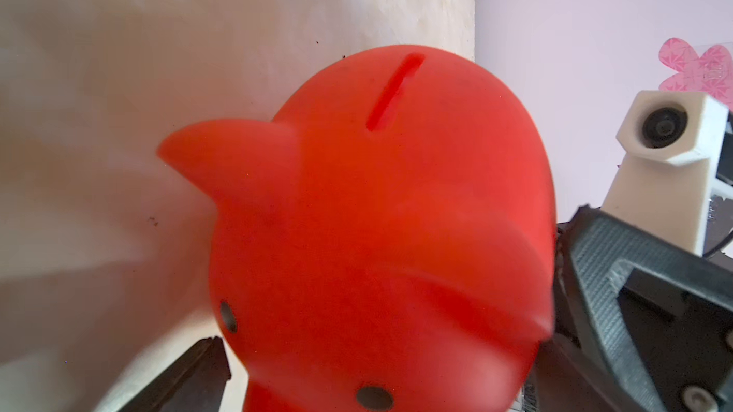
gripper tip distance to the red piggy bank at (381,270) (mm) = 42
